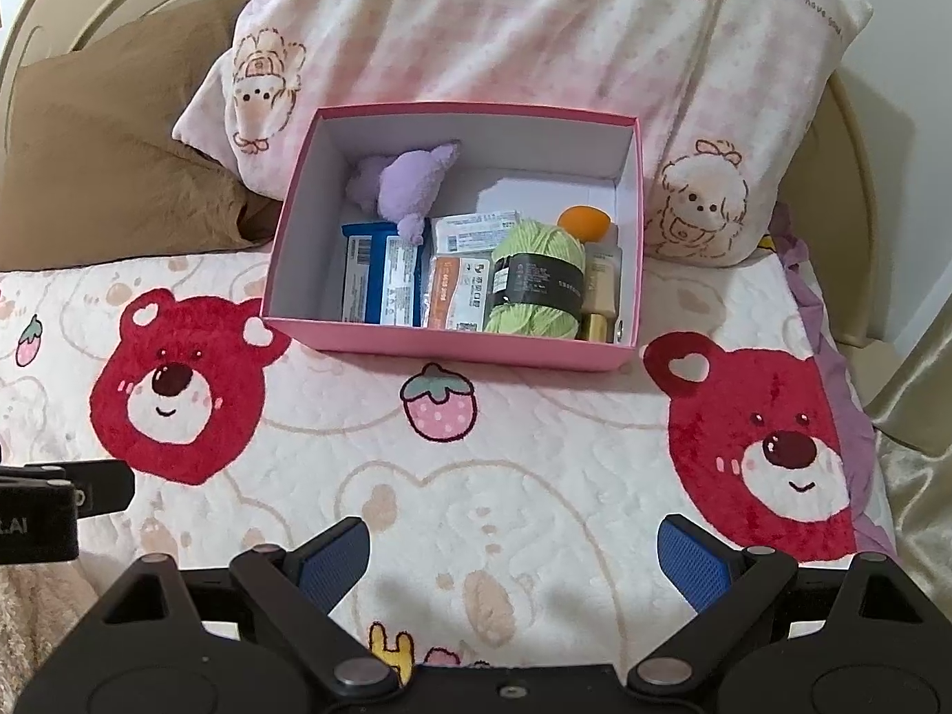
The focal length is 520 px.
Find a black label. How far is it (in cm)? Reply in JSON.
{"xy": [536, 274], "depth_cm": 37.0}
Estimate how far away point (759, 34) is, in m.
0.326
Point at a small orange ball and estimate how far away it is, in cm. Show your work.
Position in the image: (584, 221)
Opposite edges: (566, 208), (605, 236)
Size in pixels = sqrt((605 - 566)^2 + (236 - 208)^2) = 48 px
True size: about 4.1 cm
Depth = focal length * true size / size in pixels = 520 * 4.1 / 48 = 44.4 cm
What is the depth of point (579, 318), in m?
0.393
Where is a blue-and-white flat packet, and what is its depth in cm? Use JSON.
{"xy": [382, 274], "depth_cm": 42.2}
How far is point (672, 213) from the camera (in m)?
0.448
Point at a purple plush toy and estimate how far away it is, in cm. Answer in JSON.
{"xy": [409, 186], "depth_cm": 40.4}
